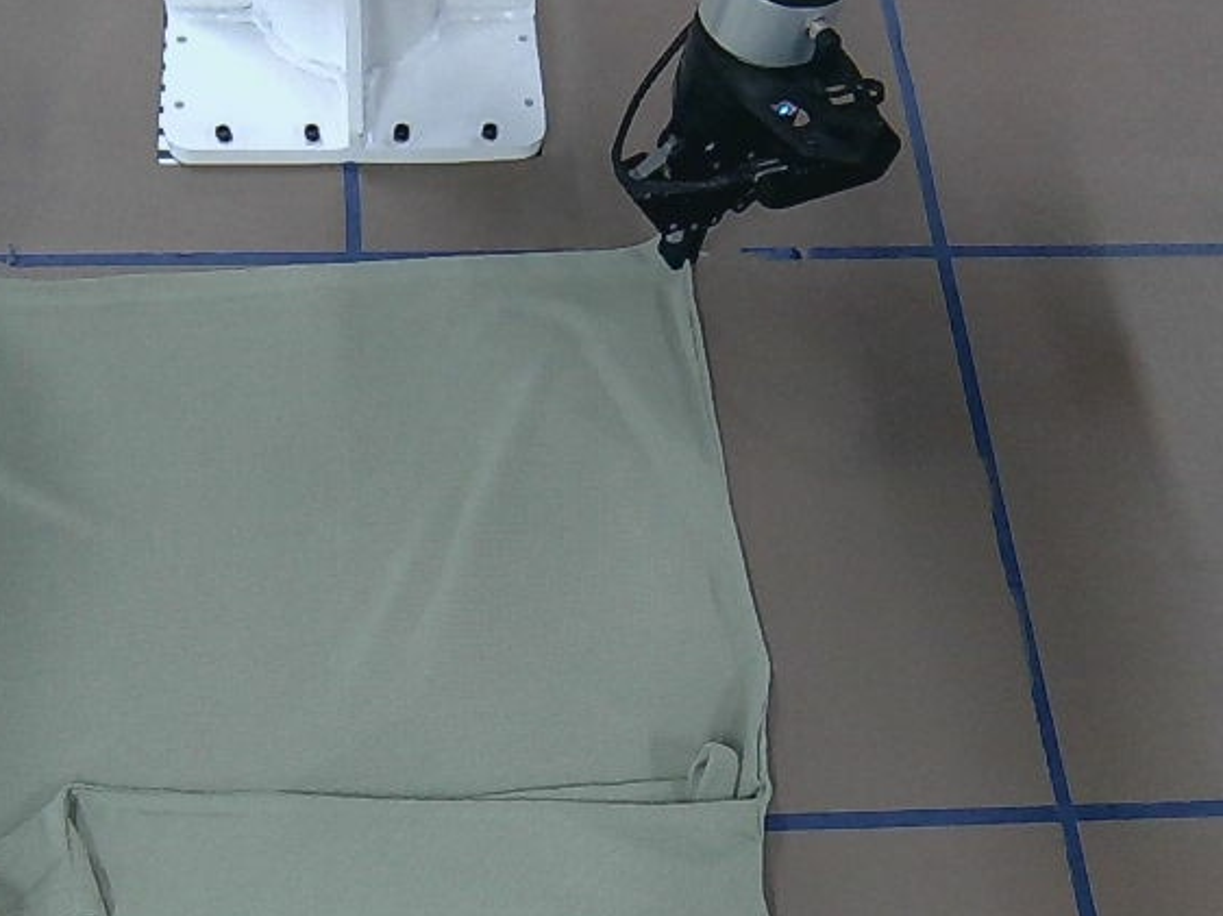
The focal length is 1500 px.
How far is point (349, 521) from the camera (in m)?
0.915
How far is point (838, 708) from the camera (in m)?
0.879
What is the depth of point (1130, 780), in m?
0.874
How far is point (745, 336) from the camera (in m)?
0.986
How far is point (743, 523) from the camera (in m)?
0.923
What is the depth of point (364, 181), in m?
1.025
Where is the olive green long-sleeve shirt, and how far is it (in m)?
(314, 773), 0.842 m
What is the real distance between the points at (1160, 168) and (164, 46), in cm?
71.2
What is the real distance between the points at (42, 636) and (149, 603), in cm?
6.4
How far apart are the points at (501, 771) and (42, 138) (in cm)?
54.9
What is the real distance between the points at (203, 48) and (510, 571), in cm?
45.5
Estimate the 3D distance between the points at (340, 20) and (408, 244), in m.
0.149
